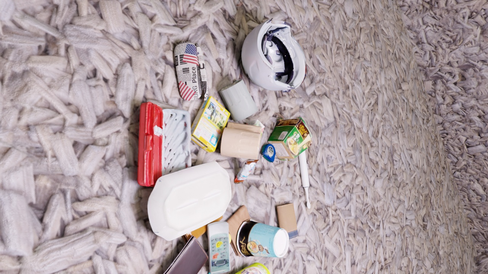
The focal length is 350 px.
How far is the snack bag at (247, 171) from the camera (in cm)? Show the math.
Edge pixels: (253, 159), (236, 183)
True size: about 8.6 cm
Apparent size = sqrt((253 - 236)^2 + (183 - 159)^2) = 29 px
Distance from the camera = focal length * true size / apparent size = 350 * 8.6 / 29 = 103.8 cm
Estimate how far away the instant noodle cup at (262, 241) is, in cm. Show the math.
Edge pixels: (236, 238), (289, 238)
True size: about 15.2 cm
Apparent size = 289 - 236 = 53 px
Distance from the camera = focal length * true size / apparent size = 350 * 15.2 / 53 = 100.4 cm
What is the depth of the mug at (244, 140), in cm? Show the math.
Edge pixels: (221, 138), (260, 144)
True size: about 11.5 cm
Apparent size = sqrt((260 - 221)^2 + (144 - 138)^2) = 39 px
Distance from the camera = focal length * true size / apparent size = 350 * 11.5 / 39 = 103.2 cm
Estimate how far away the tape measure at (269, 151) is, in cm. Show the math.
Edge pixels: (269, 143), (269, 162)
True size: about 6.1 cm
Apparent size = 162 - 143 = 19 px
Distance from the camera = focal length * true size / apparent size = 350 * 6.1 / 19 = 112.4 cm
